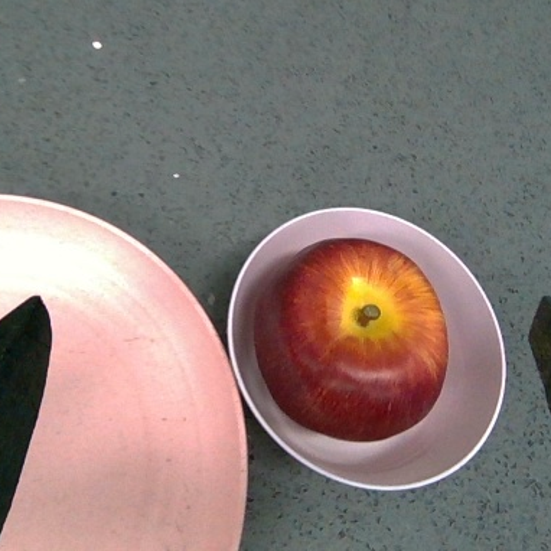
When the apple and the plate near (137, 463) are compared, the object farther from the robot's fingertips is the plate.
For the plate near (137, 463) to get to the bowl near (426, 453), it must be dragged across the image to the right.
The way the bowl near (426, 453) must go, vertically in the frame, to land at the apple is up.
